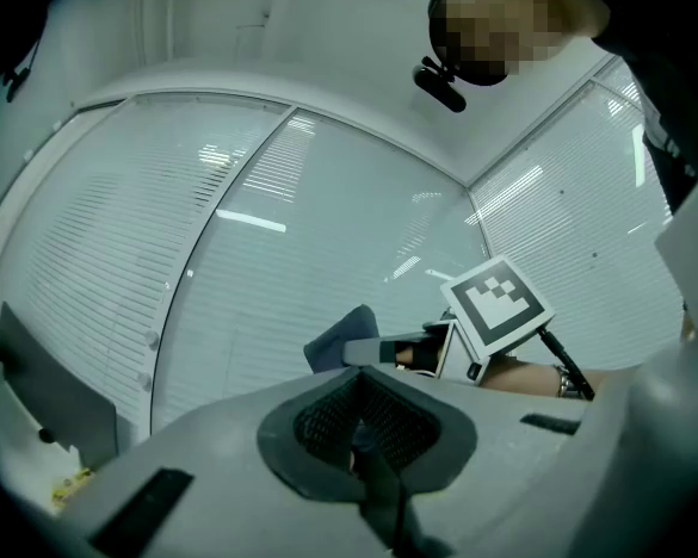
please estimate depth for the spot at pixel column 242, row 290 41.7 centimeters
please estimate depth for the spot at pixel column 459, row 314 12.0 centimeters
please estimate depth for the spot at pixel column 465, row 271 75.7 centimeters
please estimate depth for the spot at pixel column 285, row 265 47.9 centimeters
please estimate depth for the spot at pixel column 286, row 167 60.2 centimeters
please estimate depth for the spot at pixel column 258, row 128 62.1 centimeters
